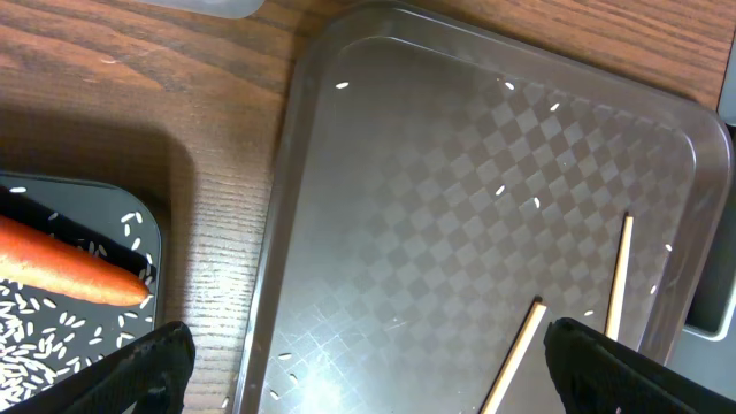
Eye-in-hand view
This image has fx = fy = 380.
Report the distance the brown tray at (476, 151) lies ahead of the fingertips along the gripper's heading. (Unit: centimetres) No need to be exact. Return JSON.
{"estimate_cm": 15}
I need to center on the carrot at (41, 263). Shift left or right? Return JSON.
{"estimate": "left"}
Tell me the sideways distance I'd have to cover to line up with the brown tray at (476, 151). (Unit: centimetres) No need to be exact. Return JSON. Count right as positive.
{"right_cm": 6}
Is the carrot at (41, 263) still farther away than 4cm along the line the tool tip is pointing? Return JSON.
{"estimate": true}
